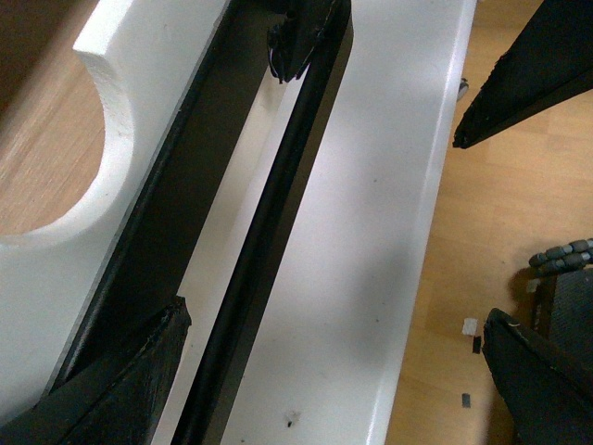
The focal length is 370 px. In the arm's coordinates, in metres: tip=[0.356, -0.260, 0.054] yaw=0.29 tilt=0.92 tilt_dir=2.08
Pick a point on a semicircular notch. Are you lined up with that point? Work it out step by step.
Semicircular notch: pixel (65, 158)
Spot straight below the gripper: (370, 343)
Error right in the image ≈ -0.143 m
Error up in the image ≈ 0.084 m
Image right, in the arm's axes = (cos(yaw), sin(yaw)) = (cos(0.29), sin(0.29)) = (0.958, 0.286)
Image up, in the arm's axes = (-sin(yaw), cos(yaw)) = (-0.286, 0.958)
Move = error right · image right + error up · image up = -0.143 · (0.958, 0.286) + 0.084 · (-0.286, 0.958) = (-0.161, 0.040) m
Goal = tip + move = (0.356, -0.260) + (-0.161, 0.040) = (0.195, -0.220) m
Distance to move = √((-0.161)² + 0.040²) = 0.166 m
Lined up (within 0.02 m)? 0.166 ≥ 0.02, so no
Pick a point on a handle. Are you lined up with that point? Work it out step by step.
Handle: pixel (265, 242)
Spot straight below the gripper: (370, 343)
Error right in the image ≈ -0.016 m
Error up in the image ≈ 0.016 m
Image right, in the arm's axes = (cos(yaw), sin(yaw)) = (cos(0.29), sin(0.29)) = (0.958, 0.286)
Image up, in the arm's axes = (-sin(yaw), cos(yaw)) = (-0.286, 0.958)
Move = error right · image right + error up · image up = -0.016 · (0.958, 0.286) + 0.016 · (-0.286, 0.958) = (-0.020, 0.011) m
Goal = tip + move = (0.356, -0.260) + (-0.020, 0.011) = (0.336, -0.249) m
Distance to move = √((-0.020)² + 0.011²) = 0.023 m
Lined up (within 0.02 m)? 0.023 ≥ 0.02, so no
